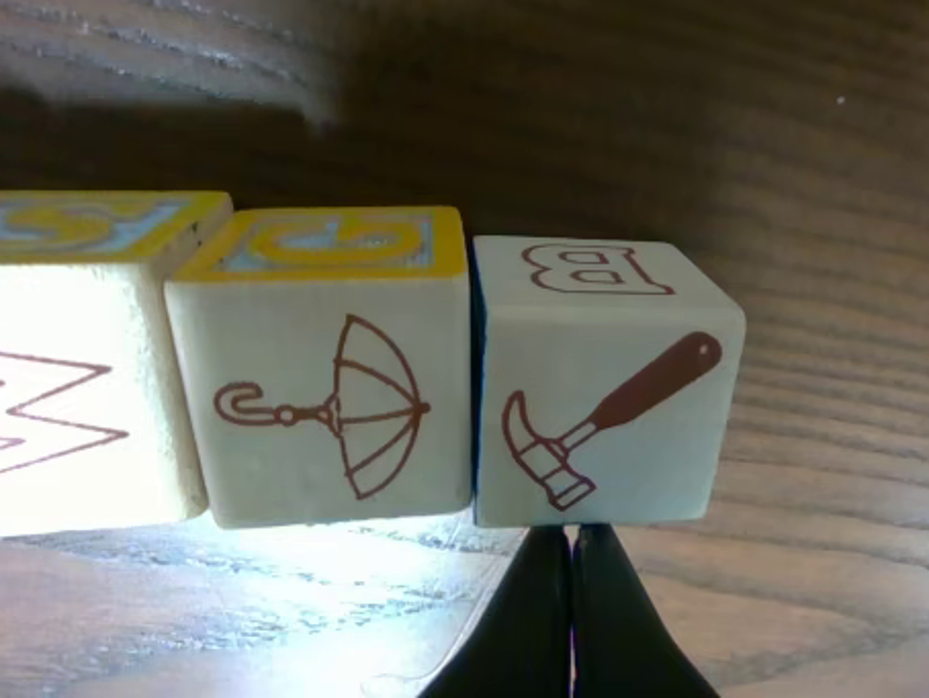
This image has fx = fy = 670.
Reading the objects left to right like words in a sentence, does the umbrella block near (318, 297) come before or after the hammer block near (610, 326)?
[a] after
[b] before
b

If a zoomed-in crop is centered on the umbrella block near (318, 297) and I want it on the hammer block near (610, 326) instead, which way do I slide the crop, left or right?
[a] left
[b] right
b

